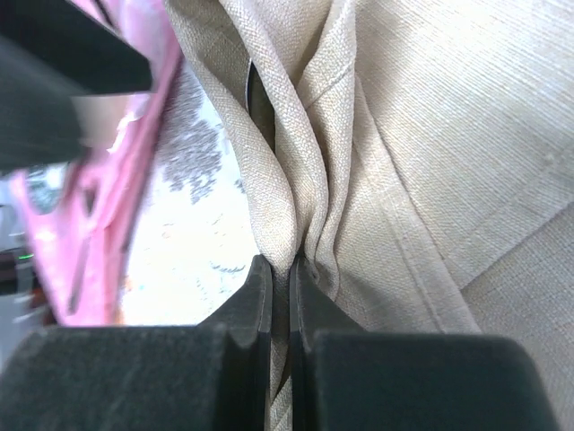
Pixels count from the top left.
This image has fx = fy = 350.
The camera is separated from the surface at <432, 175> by 12 cm.
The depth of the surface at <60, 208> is 38 cm.
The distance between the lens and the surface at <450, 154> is 11 cm.
